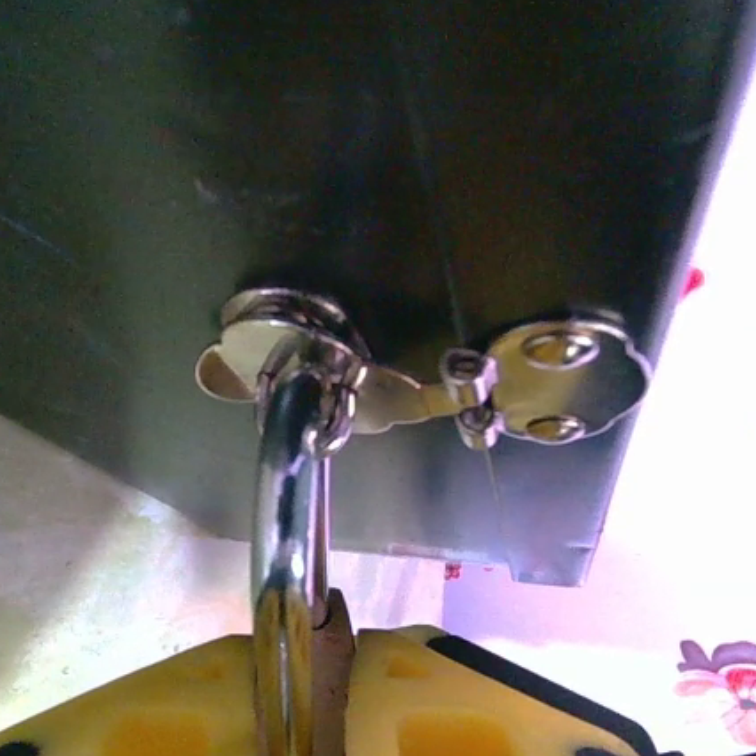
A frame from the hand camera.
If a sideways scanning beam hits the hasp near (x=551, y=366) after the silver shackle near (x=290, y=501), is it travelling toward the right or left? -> right
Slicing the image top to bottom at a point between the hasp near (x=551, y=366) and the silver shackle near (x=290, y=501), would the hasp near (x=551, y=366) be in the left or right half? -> right
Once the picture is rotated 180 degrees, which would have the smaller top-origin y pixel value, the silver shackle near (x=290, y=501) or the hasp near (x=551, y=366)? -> the silver shackle
